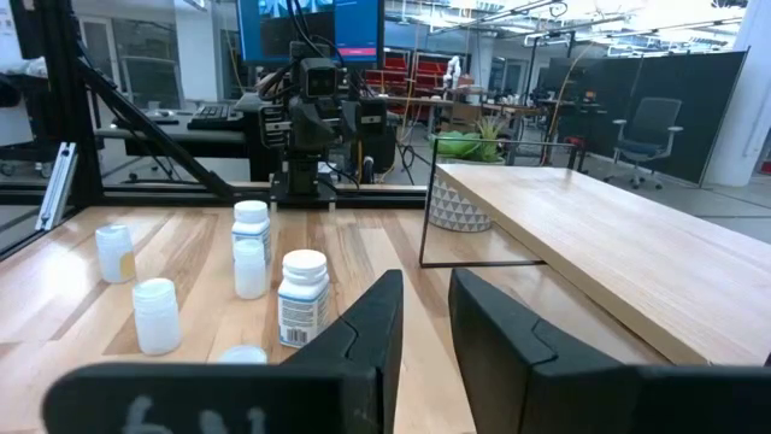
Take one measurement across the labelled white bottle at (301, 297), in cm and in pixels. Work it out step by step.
Real size ≈ 4.4 cm
Opposite edges: (278, 297), (326, 299)
Size in pixels = √((326 - 278)² + (299 - 297)²) = 48 px
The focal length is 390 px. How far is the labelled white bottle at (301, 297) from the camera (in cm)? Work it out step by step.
Depth = focal length × real size / size in pixels = 390 × 4.4 / 48 = 35.8 cm
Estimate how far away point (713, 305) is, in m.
0.210
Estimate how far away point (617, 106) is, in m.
4.263
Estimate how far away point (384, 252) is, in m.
0.594
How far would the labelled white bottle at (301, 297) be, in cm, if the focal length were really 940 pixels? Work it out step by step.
Depth = focal length × real size / size in pixels = 940 × 4.4 / 48 = 86.2 cm
